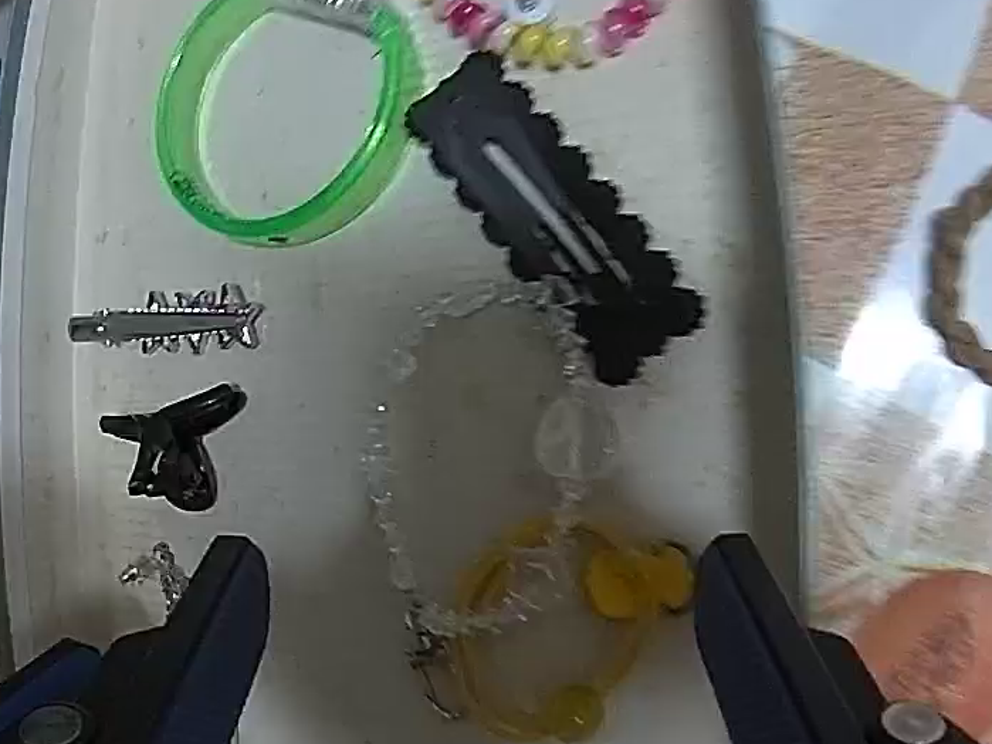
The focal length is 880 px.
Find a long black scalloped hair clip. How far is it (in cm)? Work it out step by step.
Location: (537, 195)
Edge pixels: (506, 254), (601, 178)
Size in the image = √((601 - 506)² + (254 - 178)²) = 122 px
Actual size ≈ 2.7 cm
Distance from the camera = focal length · actual size / size in the image = 880 · 2.7 / 122 = 19.5 cm
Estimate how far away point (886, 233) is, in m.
0.17
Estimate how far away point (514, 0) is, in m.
0.20
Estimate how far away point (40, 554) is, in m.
0.23
